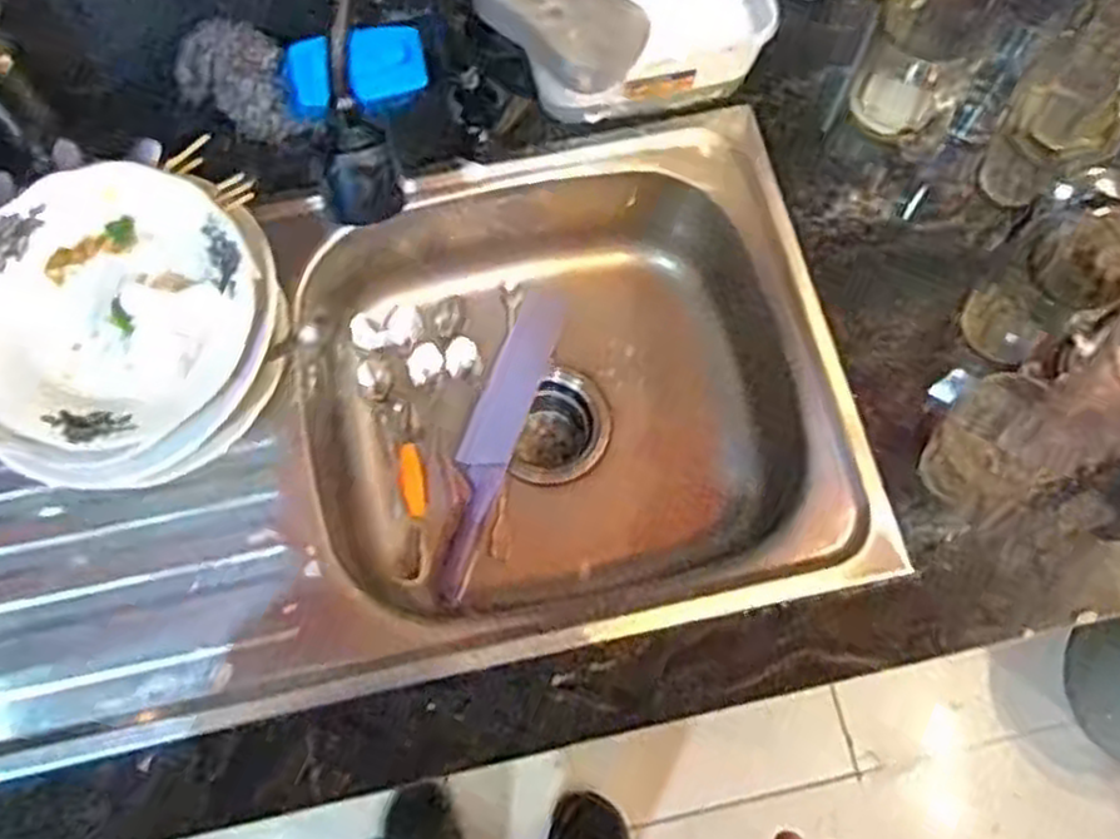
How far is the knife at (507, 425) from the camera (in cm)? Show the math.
Edges: (554, 291), (436, 593)
Physical span across the line of sight ≈ 28.0 cm
Span in the image = sqrt((554 - 436)^2 + (593 - 291)^2) = 324 px
Focal length ≈ 940 px
Depth = focal length * physical span / span in the image = 940 * 28.0 / 324 = 81.2 cm
